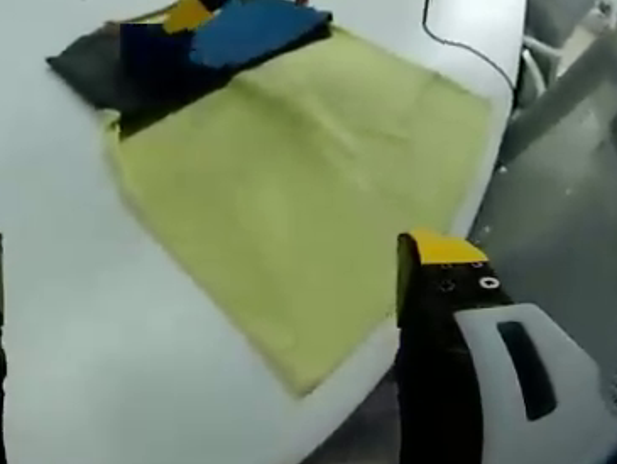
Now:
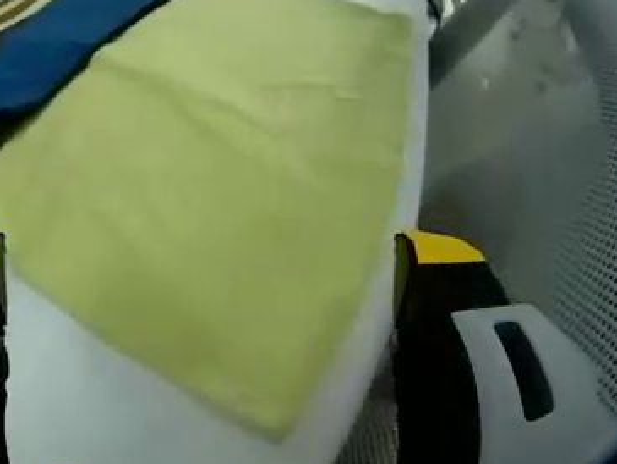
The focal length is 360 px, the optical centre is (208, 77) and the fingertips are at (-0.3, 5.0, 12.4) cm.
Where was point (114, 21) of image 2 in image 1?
[255, 52]
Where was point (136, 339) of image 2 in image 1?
[223, 289]
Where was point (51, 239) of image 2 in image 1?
[179, 204]
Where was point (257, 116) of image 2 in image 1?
[353, 152]
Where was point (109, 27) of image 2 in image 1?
[249, 57]
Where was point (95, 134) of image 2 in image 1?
[228, 135]
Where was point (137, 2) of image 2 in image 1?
[277, 42]
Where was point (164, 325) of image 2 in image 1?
[250, 285]
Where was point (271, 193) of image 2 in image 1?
[351, 211]
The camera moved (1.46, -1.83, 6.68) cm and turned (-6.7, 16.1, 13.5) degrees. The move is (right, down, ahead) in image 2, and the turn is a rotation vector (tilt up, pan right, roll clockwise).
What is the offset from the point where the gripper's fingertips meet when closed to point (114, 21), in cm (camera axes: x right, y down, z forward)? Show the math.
Same point in image 1: (255, 52)
Lens distortion: too large to triangulate
Estimated depth ≈ 31.9 cm
Right of the camera ≈ -8.7 cm
Down from the camera ≈ -5.1 cm
From the fingertips = (right, down, depth) - fingertips = (-8.7, -5.1, 31.9) - (-0.3, 5.0, 12.4) = (-8.4, -10.1, 19.5) cm
Is that point where the fingertips would close? no
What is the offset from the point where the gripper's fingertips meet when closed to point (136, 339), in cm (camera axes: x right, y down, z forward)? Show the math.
Same point in image 1: (223, 289)
Lens distortion: too large to triangulate
Estimated depth ≈ 13.1 cm
Right of the camera ≈ -3.3 cm
Down from the camera ≈ 12.1 cm
From the fingertips = (right, down, depth) - fingertips = (-3.3, 12.1, 13.1) - (-0.3, 5.0, 12.4) = (-3.0, 7.1, 0.7) cm
Is that point where the fingertips would close? no
